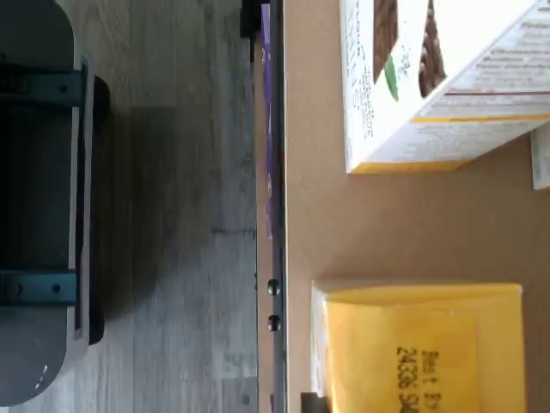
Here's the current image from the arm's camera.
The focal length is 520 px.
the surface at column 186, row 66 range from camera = 39 in
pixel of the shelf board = column 378, row 223
